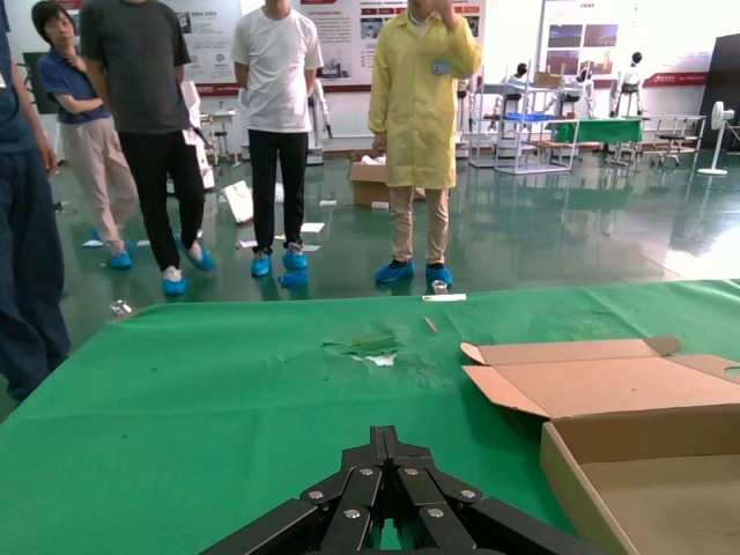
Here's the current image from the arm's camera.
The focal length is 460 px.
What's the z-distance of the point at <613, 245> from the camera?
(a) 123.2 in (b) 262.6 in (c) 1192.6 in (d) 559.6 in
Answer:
a
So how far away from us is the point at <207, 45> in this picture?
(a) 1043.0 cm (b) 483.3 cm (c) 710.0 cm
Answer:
b
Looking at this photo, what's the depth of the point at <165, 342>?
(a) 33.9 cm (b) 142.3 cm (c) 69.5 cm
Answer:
c
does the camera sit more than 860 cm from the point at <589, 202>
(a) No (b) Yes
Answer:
a
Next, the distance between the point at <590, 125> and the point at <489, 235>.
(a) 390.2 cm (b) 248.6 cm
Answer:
b
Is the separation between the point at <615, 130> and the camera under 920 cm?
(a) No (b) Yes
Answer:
b
